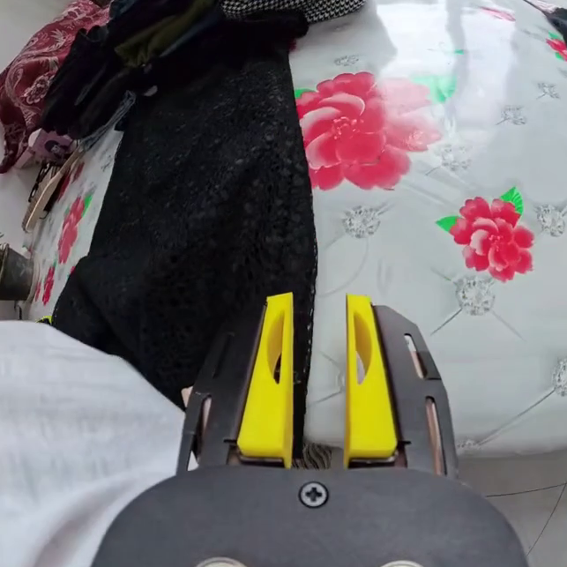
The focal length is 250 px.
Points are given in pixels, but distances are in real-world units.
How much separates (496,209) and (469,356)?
0.422ft

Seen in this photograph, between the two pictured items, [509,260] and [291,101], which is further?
[291,101]

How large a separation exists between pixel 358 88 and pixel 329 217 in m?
0.184

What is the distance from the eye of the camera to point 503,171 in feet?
0.528

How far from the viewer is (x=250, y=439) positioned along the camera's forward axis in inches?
2.34

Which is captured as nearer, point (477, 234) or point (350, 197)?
point (477, 234)

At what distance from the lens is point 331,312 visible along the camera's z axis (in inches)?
8.04

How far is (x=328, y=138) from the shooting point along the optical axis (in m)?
0.245

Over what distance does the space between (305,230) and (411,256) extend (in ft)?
0.307

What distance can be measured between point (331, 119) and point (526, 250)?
0.240 m

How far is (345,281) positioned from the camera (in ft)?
0.675

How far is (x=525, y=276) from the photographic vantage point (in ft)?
0.463

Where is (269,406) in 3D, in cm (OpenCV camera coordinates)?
(-0.5, 3.6, 6.8)

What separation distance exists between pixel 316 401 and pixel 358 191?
191mm

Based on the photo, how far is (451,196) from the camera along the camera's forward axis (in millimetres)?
180

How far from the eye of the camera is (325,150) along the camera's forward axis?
243mm

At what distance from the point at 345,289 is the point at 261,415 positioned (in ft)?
0.505

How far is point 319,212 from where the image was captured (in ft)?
0.758

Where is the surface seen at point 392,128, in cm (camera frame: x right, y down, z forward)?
(10.9, -16.3, 21.6)

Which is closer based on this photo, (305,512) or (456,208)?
(305,512)

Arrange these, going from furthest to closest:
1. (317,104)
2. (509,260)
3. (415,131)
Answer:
(317,104) → (415,131) → (509,260)

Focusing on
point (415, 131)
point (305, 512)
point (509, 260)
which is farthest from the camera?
point (415, 131)

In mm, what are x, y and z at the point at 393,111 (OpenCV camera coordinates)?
(114, -190, 219)
